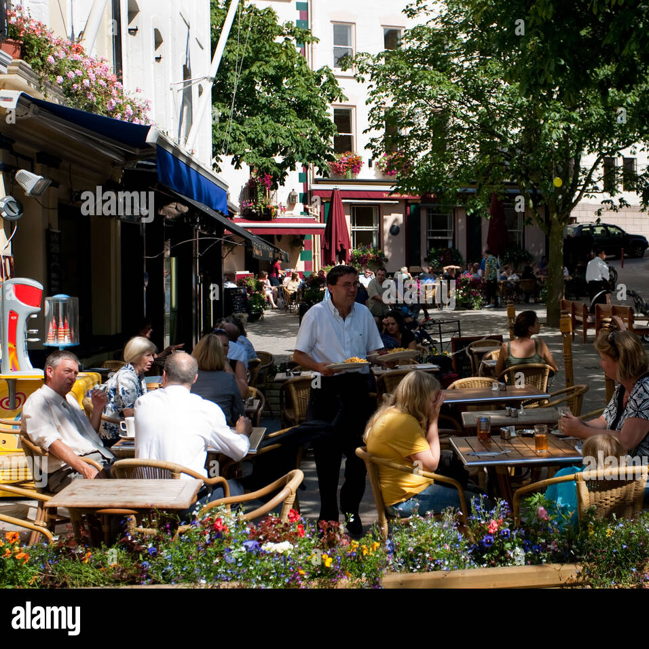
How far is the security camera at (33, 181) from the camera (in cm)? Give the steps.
Opposite edges: (15, 175), (48, 187)
Actual size ~ 34.3 cm
Apparent size = sqrt((48 - 15)**2 + (187 - 175)**2) = 35 px
Focal length ~ 870 px
Depth = focal length * actual size / apparent size = 870 * 34.3 / 35 = 852.6 cm
